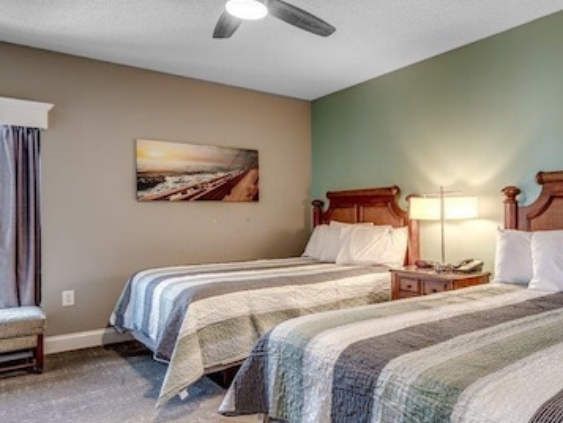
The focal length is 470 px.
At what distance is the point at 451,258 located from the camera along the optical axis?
390cm

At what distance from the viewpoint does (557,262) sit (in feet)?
8.54

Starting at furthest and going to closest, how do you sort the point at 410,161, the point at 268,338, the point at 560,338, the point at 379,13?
the point at 410,161, the point at 379,13, the point at 268,338, the point at 560,338

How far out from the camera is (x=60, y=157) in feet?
14.5

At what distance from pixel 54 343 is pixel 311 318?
3.14 m

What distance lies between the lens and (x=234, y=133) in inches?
205

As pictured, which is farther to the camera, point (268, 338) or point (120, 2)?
point (120, 2)

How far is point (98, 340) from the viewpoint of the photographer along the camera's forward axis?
15.0ft

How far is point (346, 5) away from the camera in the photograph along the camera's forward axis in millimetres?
3119

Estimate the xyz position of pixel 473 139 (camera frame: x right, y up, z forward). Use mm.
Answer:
(1584, 591, 3640)

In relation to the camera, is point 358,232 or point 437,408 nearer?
point 437,408

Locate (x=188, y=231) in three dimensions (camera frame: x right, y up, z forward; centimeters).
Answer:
(-89, -19, 495)

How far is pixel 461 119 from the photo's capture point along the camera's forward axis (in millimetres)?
3754

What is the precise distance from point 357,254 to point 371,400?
113 inches

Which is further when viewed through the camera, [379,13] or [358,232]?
[358,232]

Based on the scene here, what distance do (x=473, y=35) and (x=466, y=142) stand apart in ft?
2.79

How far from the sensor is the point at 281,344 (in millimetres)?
1958

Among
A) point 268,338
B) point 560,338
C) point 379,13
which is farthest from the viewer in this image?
point 379,13

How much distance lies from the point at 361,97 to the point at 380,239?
1.61 metres

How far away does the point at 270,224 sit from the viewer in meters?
5.43

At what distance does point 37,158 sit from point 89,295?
1.25m

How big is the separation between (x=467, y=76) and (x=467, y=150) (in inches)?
24.4

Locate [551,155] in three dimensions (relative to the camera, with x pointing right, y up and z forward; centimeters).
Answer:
(192, 40, 306)
